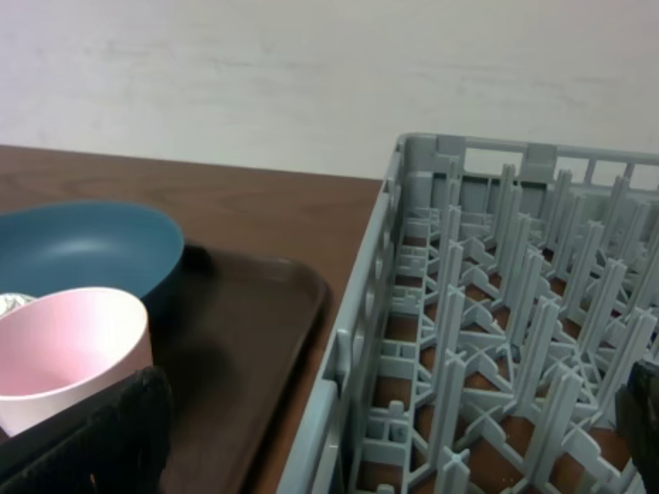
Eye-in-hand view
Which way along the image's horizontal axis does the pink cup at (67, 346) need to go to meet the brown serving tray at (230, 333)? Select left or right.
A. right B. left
A
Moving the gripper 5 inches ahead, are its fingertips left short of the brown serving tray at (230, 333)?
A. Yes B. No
A
